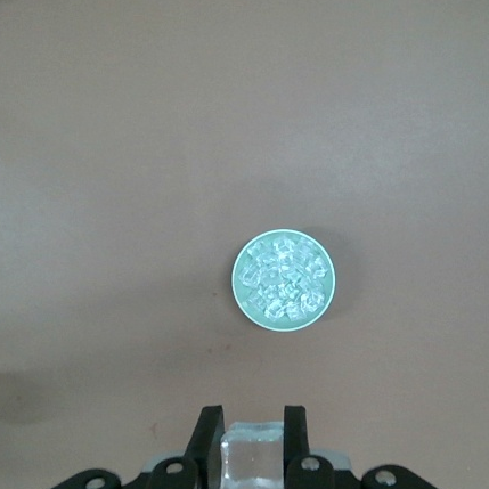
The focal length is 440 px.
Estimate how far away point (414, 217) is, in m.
0.610
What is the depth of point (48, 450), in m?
0.677
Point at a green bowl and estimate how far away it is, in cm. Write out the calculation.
Location: (242, 291)
Edges: (231, 280), (334, 280)
Size in the image = 334 - 231 = 103 px
Physical size ≈ 13.6 cm
Depth = focal length * physical size / size in the image = 440 * 13.6 / 103 = 58.1 cm
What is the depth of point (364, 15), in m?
0.575
